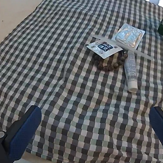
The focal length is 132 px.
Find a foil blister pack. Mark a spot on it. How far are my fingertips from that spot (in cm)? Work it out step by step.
Where the fingertips would meet: pixel (94, 103), depth ≈ 13.1 cm
Foil blister pack: pixel (129, 35), depth ≈ 34.3 cm
Ahead = object depth - fingertip depth = 34.3 - 13.1 = 21.2 cm
Right of the fingertips ≈ 9.4 cm
Down from the fingertips ≈ -12.8 cm
Distance = √(ahead² + right² + down²) = √(21.2² + 9.4² + (-12.8)²) = 26.5 cm
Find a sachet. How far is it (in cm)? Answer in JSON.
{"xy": [103, 49], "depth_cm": 29.2}
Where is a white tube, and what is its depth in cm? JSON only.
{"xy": [130, 70], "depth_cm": 27.6}
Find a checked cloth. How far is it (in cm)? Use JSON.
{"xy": [62, 85], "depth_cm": 25.2}
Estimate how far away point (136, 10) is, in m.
0.415
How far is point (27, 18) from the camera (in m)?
0.368
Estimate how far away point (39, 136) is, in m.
0.186
